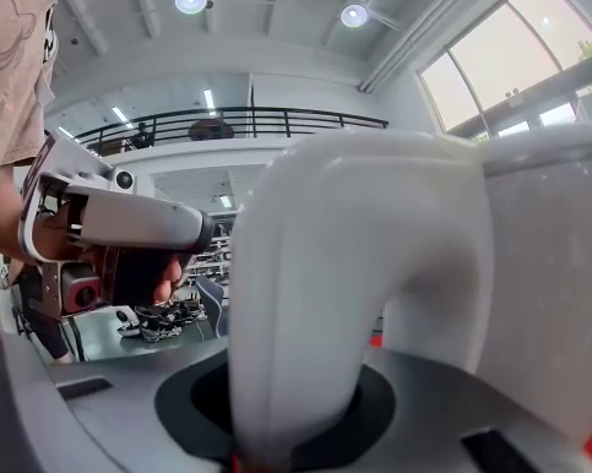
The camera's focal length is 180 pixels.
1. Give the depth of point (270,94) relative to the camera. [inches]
120.5 in.
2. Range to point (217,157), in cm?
256.0 cm.
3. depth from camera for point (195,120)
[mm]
2620 mm.
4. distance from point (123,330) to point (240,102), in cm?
547.6 cm.
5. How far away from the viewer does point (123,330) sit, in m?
1.393 m.
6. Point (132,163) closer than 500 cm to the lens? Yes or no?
Yes.
